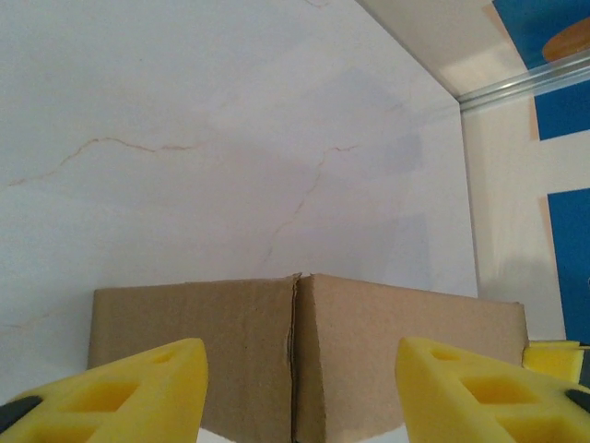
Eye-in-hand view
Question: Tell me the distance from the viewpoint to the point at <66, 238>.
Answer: 203 millimetres

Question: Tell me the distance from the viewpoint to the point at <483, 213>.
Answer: 780 millimetres

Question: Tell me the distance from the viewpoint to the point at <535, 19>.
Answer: 584 millimetres

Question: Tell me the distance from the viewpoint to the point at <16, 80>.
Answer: 195 millimetres

